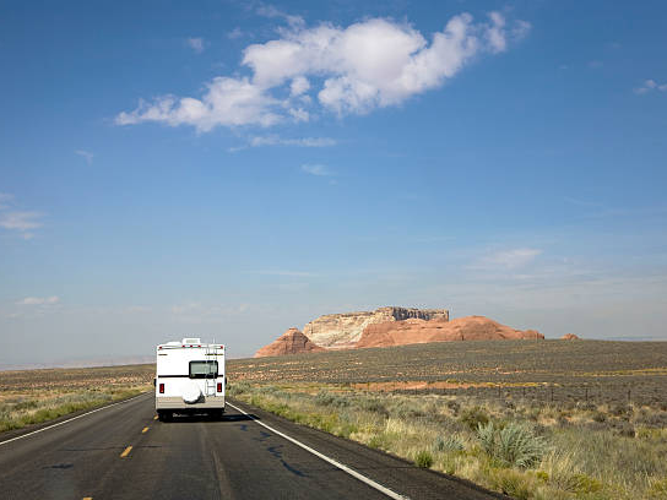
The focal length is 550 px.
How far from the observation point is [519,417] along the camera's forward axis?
896 inches

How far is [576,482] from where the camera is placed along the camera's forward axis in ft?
26.7

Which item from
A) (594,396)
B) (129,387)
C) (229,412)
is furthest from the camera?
(129,387)

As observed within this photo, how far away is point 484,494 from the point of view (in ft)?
25.8

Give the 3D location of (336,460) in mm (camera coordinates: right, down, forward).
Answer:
(57, 4137, 10845)

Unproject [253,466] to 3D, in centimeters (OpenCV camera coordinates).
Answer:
(-151, 406, 1032)

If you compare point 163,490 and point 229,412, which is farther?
point 229,412

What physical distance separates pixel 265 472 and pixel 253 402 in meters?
23.3

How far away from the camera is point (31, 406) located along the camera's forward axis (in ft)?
104

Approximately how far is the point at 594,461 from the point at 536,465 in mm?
2235

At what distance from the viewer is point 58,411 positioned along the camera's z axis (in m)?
27.1

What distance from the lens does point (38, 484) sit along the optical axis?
8.68 metres

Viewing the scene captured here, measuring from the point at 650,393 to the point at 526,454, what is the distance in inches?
1092

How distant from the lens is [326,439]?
14504 mm

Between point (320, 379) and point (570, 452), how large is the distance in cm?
6236

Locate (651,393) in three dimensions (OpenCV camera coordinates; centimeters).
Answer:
(1860, 845, 3273)

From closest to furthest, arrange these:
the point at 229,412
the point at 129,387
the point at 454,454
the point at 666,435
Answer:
the point at 454,454, the point at 666,435, the point at 229,412, the point at 129,387

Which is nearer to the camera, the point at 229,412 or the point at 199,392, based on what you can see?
the point at 199,392

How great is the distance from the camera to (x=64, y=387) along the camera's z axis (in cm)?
7035

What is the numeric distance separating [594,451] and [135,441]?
453 inches

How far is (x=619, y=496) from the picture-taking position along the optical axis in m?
7.49

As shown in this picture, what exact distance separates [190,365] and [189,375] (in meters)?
0.34
